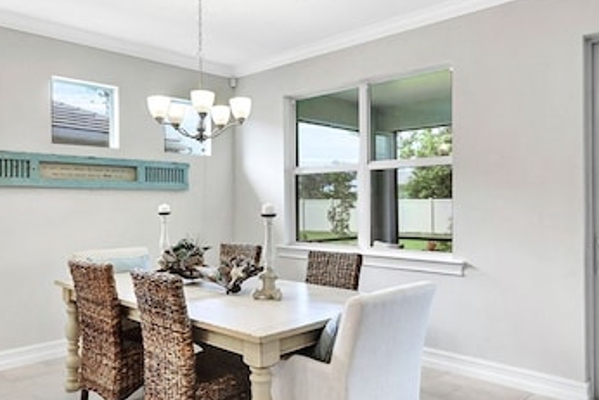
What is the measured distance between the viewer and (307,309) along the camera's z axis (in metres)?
2.58

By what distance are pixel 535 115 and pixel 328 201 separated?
2142 millimetres

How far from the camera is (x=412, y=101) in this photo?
4398 mm

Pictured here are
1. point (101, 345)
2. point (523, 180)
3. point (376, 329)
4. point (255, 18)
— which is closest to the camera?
point (376, 329)

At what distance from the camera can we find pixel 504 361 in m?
3.56

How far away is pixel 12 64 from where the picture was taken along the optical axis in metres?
4.12

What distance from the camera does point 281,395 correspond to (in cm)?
226

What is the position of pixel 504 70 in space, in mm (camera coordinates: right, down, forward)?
(1442, -905, 3592)

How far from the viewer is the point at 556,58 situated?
334 centimetres

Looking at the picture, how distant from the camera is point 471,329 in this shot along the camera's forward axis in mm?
3739

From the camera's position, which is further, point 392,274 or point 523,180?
point 392,274

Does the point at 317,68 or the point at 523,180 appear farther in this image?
the point at 317,68

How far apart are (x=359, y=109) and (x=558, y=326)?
2.43 metres

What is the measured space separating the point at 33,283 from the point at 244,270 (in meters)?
2.16

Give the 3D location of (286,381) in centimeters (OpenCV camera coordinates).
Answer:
(-6, 82, 226)

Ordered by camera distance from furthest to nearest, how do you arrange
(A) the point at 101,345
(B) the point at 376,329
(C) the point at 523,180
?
(C) the point at 523,180 → (A) the point at 101,345 → (B) the point at 376,329

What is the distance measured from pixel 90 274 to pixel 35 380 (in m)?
1.51

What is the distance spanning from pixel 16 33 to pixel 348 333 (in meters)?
3.72

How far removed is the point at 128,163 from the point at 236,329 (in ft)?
9.85

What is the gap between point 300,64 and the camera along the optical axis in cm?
502

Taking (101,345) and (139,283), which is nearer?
(139,283)

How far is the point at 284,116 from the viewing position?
5.21 m

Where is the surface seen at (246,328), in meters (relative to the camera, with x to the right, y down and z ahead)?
(-0.23, 0.56, 2.19)
